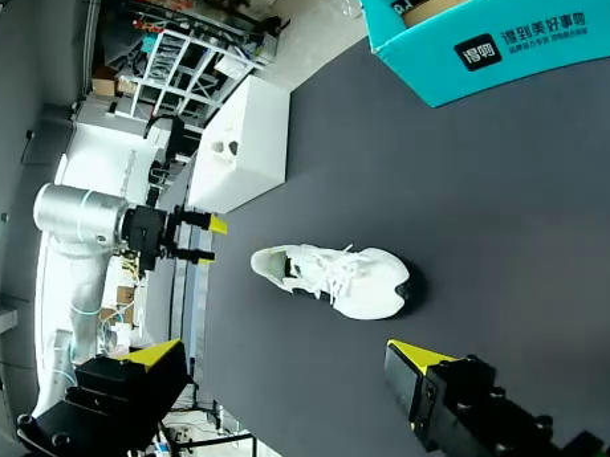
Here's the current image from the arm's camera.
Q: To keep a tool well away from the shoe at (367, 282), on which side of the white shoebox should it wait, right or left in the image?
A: left
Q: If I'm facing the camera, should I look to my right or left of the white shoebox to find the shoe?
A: left
